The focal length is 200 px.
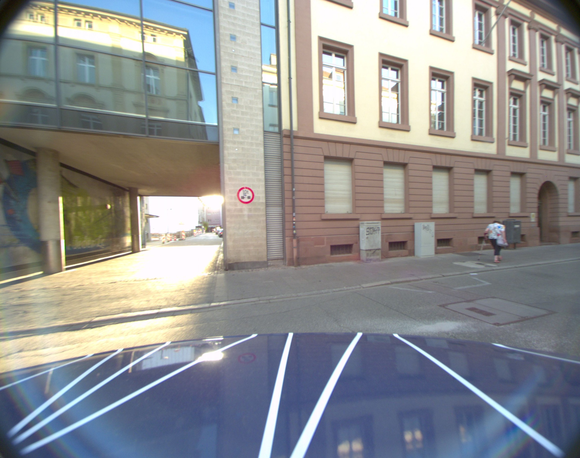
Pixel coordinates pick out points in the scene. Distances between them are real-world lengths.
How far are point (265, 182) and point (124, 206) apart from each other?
11824mm

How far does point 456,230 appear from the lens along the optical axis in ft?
31.0

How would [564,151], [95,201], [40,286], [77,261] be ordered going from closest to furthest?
1. [40,286]
2. [77,261]
3. [95,201]
4. [564,151]

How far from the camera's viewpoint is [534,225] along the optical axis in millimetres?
11274

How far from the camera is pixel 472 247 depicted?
32.1 feet

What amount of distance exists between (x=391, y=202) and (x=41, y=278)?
13.0 meters

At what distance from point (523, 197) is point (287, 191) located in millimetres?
13560

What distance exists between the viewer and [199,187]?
43.8 feet

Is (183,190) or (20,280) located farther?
(183,190)

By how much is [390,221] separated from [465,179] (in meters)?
4.82

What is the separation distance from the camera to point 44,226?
677cm

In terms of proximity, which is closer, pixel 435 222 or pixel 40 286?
pixel 40 286

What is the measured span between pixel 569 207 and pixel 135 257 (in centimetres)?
2632

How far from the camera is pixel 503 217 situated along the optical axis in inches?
411

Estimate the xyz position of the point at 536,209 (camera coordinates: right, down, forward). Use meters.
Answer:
(13.66, -1.23, 11.32)

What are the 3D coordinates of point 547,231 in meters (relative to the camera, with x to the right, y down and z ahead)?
(15.62, -0.01, 12.43)

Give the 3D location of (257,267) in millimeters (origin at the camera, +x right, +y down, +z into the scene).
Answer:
(-1131, 1209, 6847)

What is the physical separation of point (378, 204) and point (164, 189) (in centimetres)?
1332

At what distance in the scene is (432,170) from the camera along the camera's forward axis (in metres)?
8.98

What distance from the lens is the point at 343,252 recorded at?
7.92 m

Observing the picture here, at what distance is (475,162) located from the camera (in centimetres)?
978

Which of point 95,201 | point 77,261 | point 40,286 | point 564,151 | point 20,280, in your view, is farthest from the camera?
point 564,151
